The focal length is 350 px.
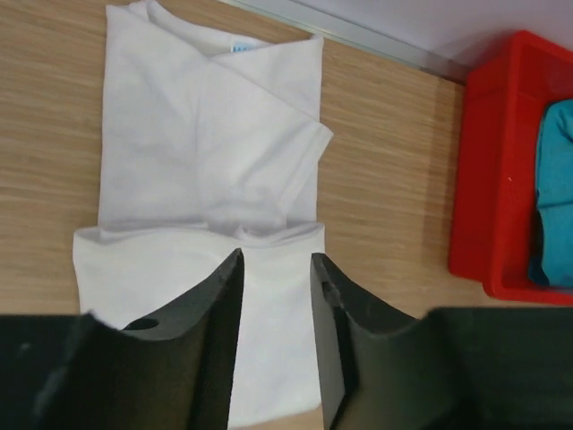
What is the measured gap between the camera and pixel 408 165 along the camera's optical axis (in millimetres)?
414

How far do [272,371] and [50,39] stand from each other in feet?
1.141

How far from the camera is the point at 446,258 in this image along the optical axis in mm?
429

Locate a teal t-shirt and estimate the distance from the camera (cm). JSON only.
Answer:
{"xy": [557, 179], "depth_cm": 48.2}

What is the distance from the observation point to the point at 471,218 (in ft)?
1.302

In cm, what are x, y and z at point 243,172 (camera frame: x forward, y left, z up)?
(34.1, 4.3, 4.3)

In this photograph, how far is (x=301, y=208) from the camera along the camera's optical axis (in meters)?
0.357

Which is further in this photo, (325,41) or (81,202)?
(325,41)

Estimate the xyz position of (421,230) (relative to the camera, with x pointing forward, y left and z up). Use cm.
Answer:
(41.8, -15.9, -1.6)

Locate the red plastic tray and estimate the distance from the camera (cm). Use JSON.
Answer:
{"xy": [488, 179], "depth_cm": 38.0}

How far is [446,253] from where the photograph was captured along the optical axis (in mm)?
430

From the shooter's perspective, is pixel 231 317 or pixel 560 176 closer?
pixel 231 317

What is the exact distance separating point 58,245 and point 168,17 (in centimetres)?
22.3

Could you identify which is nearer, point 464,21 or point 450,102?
point 464,21

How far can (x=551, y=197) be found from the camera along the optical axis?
47.5cm

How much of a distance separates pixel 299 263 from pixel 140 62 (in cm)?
23.7

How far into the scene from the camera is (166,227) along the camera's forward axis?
0.297m

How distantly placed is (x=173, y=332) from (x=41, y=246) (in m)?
0.280

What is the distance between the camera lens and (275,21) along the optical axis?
1.183ft
